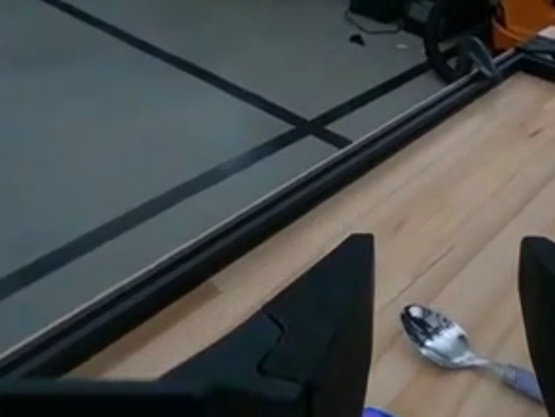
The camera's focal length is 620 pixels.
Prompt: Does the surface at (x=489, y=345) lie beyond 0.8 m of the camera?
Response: No

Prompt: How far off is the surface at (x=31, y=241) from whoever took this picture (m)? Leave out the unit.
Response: 1.83

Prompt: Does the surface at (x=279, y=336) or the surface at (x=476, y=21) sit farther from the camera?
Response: surface at (x=476, y=21)

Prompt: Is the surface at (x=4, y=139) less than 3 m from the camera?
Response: Yes

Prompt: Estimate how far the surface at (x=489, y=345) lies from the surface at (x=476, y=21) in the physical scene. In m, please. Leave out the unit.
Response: 2.83

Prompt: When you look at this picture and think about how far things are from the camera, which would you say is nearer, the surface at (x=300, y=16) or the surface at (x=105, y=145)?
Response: surface at (x=105, y=145)

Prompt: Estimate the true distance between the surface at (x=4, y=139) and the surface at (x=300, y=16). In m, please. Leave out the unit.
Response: 1.58

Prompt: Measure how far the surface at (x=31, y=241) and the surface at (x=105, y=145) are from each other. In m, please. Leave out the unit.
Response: 0.51

